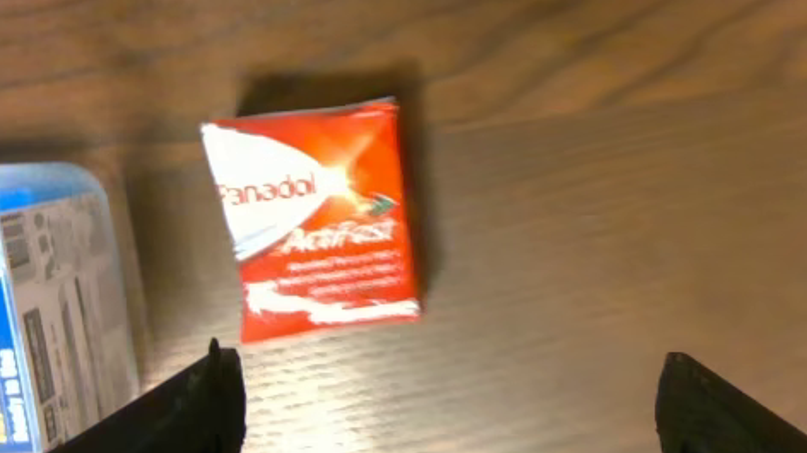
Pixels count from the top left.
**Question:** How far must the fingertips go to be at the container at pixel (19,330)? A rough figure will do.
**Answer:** Approximately 6 inches.

